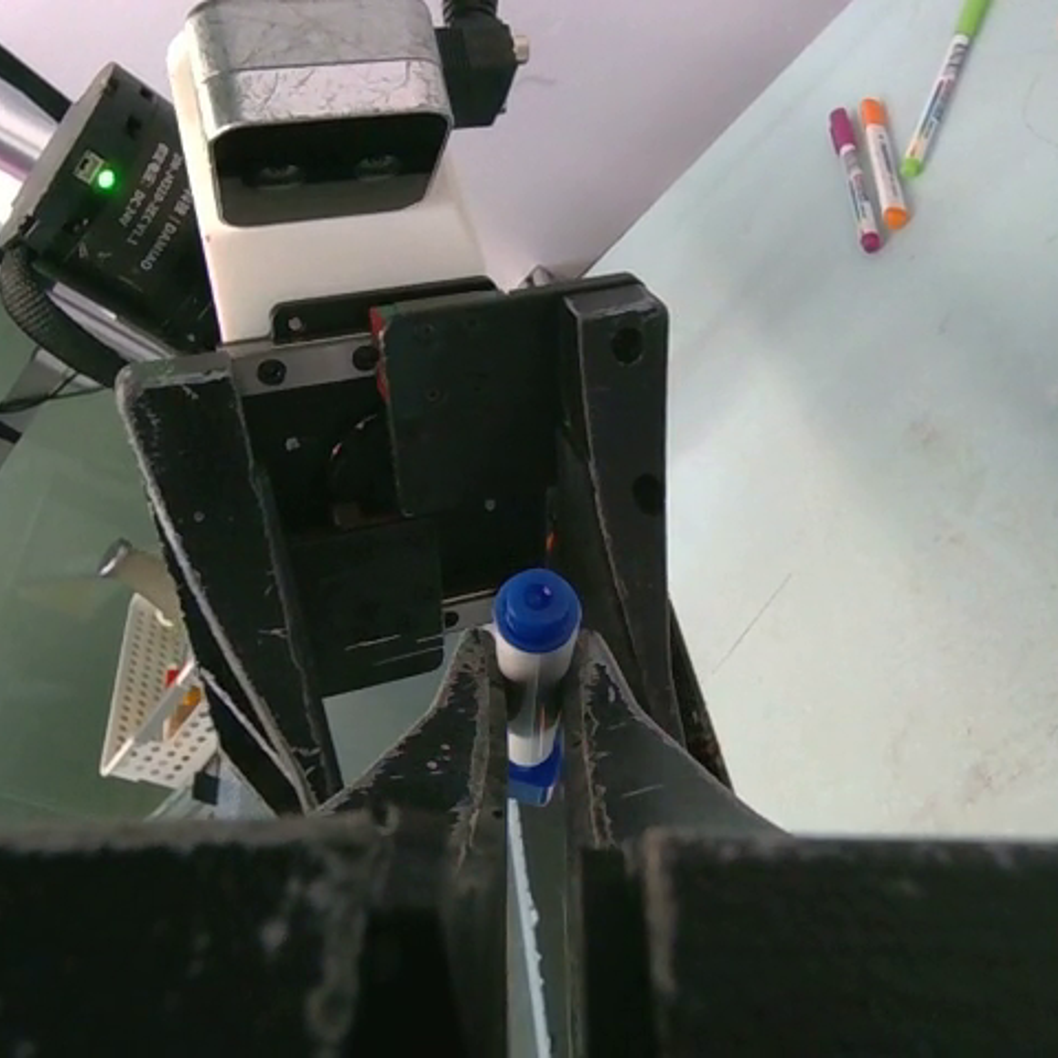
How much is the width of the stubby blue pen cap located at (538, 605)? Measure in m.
About 0.011 meters
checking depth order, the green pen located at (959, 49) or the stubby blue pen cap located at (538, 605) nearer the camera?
The stubby blue pen cap
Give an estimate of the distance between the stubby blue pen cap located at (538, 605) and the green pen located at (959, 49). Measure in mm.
About 597 millimeters
